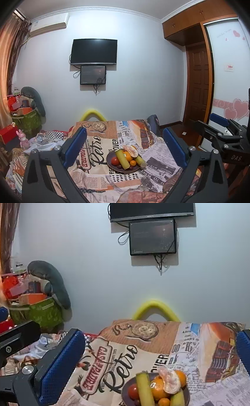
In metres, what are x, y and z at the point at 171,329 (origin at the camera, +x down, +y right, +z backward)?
(0.126, 0.219, -0.850)

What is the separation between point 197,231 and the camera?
4.357 ft

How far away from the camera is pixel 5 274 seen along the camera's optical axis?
67.29 inches

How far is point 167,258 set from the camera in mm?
1472

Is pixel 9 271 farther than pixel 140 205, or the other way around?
pixel 9 271

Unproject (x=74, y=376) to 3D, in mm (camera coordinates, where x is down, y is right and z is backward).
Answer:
(249, -182, -579)

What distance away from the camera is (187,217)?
4.333ft

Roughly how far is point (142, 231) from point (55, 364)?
145.5 centimetres

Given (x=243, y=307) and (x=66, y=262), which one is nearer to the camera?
(x=243, y=307)

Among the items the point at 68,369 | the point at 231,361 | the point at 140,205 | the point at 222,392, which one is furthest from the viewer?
the point at 140,205

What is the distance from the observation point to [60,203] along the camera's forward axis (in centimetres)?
164.5

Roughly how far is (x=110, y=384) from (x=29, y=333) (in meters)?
0.48

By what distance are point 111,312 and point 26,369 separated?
1.69 meters

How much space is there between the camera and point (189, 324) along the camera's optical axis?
844mm

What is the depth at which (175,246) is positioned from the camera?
1357 millimetres

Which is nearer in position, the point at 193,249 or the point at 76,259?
the point at 193,249

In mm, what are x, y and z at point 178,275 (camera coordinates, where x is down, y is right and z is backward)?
(-243, 450, -1486)

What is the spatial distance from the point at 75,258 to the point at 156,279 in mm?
838

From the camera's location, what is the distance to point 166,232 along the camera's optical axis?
134.1cm

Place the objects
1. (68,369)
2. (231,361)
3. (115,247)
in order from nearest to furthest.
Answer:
(68,369), (231,361), (115,247)

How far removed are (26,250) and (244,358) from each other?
7.658ft

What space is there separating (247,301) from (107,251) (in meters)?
1.36

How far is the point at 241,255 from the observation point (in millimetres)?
1260
